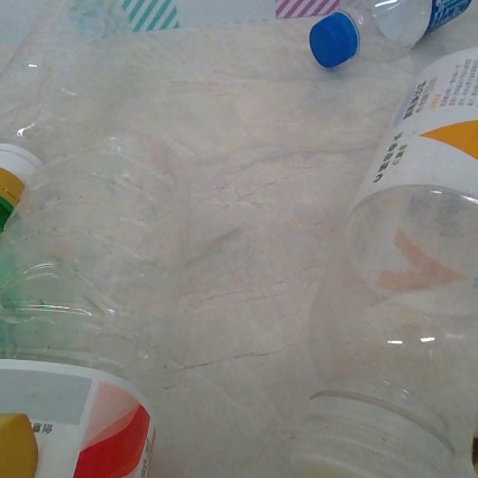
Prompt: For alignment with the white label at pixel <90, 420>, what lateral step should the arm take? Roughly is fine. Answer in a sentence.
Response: The left/right gap between the gripper fingers and the white label at pixel <90, 420> measures 0.04 metres left.

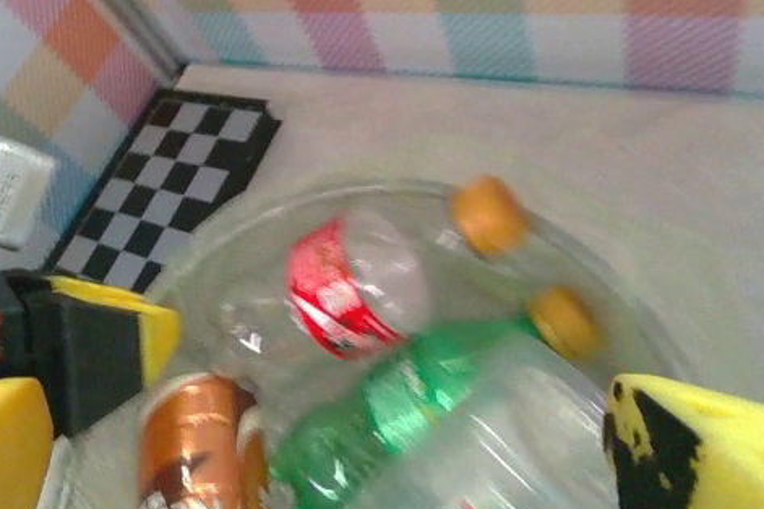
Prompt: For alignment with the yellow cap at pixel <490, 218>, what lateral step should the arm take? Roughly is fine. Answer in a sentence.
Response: The left/right gap between the gripper fingers and the yellow cap at pixel <490, 218> measures 0.07 metres right.

